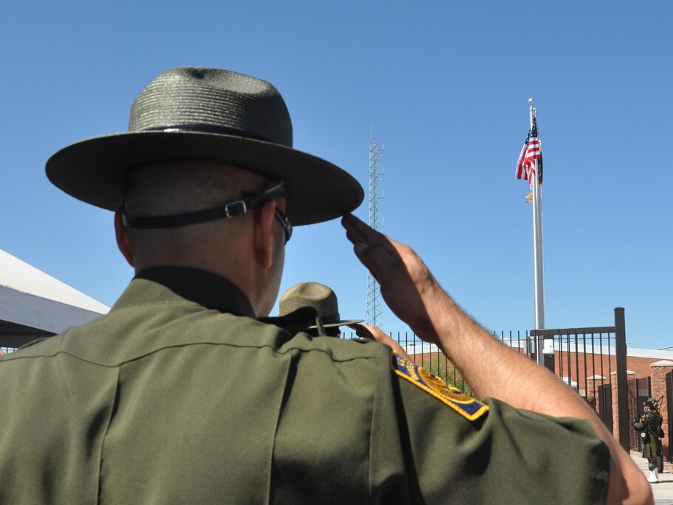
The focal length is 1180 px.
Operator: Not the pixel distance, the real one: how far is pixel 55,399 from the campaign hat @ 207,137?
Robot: 31.9 cm
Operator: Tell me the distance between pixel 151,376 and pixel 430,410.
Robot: 27.8 cm
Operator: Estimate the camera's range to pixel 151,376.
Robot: 117.8 cm
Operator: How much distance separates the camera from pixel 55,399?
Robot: 119.1 cm
